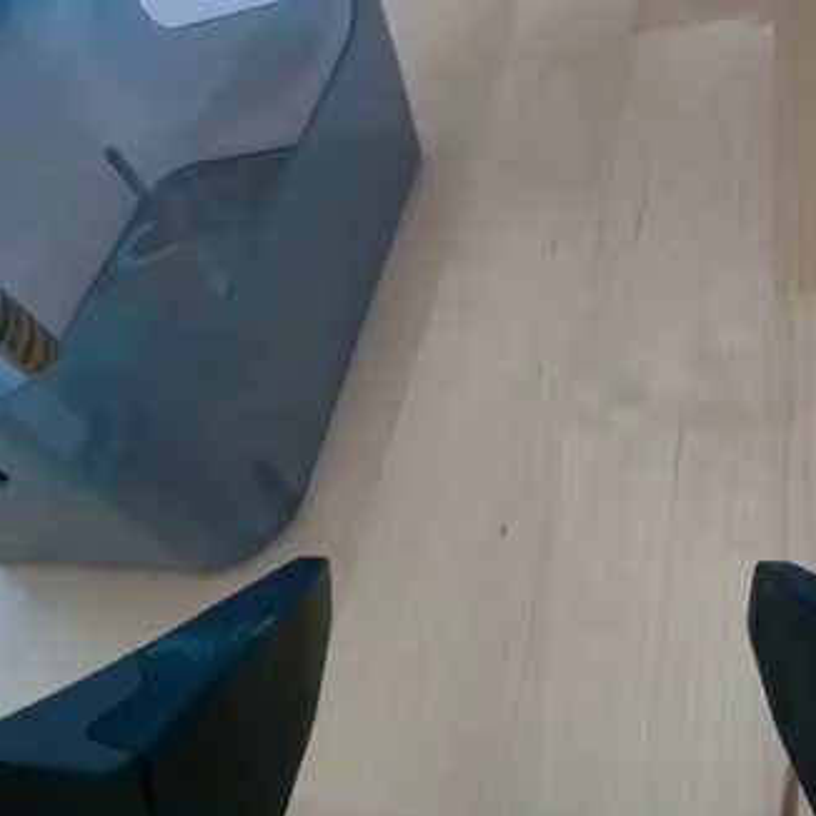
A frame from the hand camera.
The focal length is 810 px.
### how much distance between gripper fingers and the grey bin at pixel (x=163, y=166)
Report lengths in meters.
0.281 metres

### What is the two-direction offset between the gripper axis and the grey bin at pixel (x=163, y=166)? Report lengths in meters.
left by 0.123 metres, up by 0.055 metres

